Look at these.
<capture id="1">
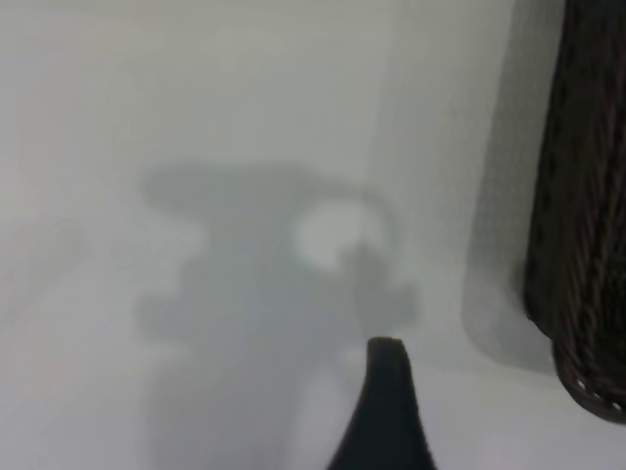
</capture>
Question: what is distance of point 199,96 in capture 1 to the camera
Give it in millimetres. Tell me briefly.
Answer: Roughly 353 mm from the viewpoint.

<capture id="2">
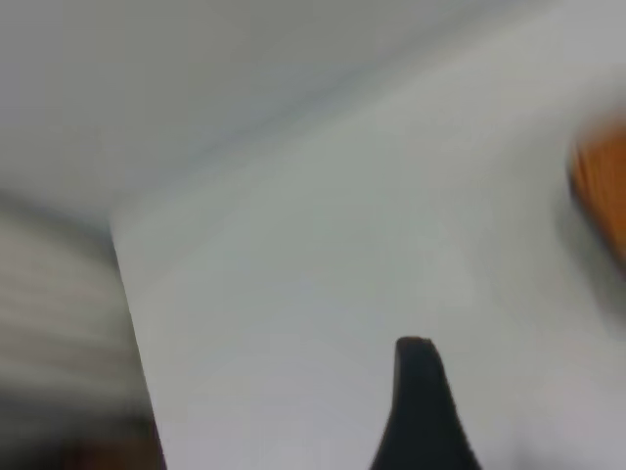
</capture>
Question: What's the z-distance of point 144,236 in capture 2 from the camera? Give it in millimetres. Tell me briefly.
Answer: Roughly 772 mm.

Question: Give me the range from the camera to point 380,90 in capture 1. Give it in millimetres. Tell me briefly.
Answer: The depth is 361 mm.

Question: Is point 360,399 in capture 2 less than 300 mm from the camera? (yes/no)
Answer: No

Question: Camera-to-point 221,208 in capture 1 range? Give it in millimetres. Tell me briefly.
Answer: Depth: 354 mm.

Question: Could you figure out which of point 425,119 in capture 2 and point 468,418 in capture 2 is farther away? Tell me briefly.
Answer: Point 425,119 in capture 2, it's more distant.

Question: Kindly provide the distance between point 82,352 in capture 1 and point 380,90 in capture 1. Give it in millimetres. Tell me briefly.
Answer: I'd say 233 mm.

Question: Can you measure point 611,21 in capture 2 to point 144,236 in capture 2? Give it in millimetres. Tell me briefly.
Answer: ~600 mm

